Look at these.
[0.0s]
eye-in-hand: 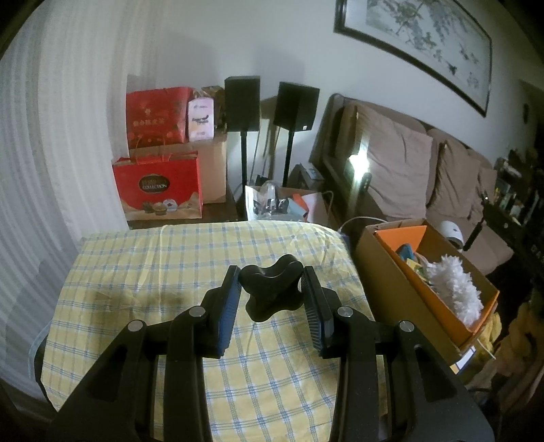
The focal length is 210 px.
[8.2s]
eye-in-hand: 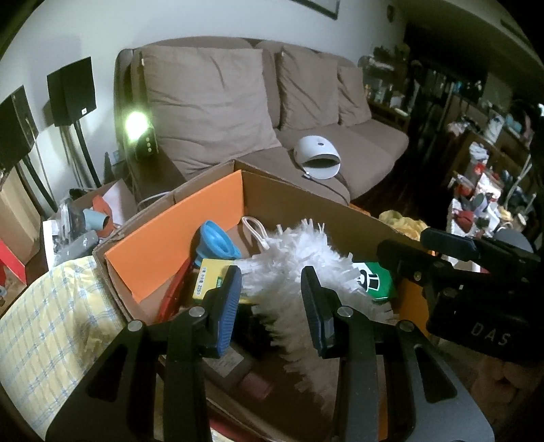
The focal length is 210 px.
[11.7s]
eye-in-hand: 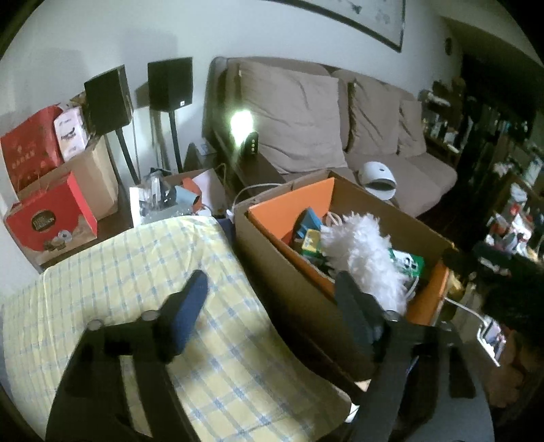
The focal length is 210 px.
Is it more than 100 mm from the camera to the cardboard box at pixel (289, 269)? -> yes
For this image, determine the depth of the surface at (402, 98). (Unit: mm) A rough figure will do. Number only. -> 1182
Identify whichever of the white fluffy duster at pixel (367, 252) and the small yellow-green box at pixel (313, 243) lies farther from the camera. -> small yellow-green box
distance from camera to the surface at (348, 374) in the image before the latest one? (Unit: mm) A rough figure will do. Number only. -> 48
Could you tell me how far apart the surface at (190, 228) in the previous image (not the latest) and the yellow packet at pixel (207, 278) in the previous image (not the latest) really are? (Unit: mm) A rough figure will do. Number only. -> 83
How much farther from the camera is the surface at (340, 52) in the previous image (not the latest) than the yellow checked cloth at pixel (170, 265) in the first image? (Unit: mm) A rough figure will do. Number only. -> 1077
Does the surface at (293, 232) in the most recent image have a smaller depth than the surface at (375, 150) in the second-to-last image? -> yes
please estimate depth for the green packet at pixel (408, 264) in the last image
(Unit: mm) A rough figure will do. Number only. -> 296
